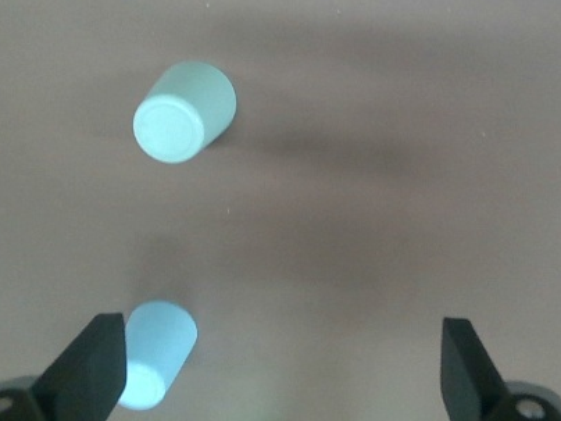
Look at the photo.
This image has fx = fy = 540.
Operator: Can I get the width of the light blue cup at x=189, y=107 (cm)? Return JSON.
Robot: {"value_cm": 6.4}
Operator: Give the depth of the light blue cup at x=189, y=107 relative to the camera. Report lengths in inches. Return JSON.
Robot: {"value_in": 16.1}
